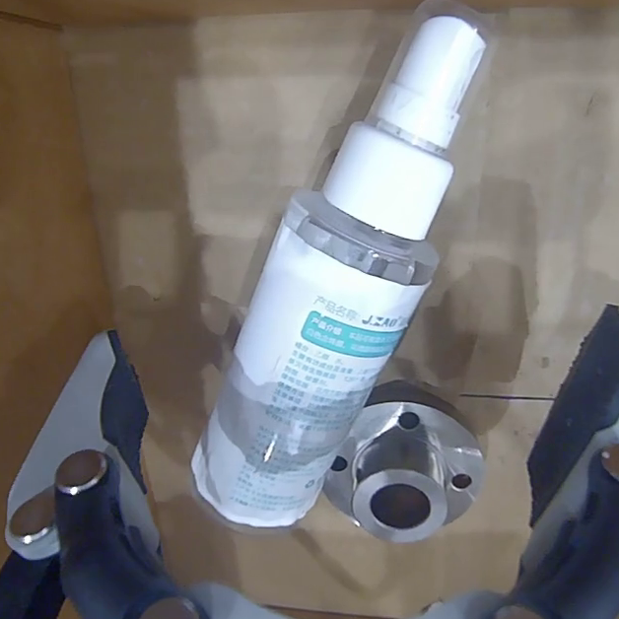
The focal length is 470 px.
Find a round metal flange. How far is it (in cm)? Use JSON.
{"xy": [406, 472], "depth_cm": 13.4}
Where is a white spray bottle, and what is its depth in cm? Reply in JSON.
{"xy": [349, 269], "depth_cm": 10.1}
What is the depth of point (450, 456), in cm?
14.5
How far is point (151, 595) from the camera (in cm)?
6.2
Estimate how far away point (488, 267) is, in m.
0.134
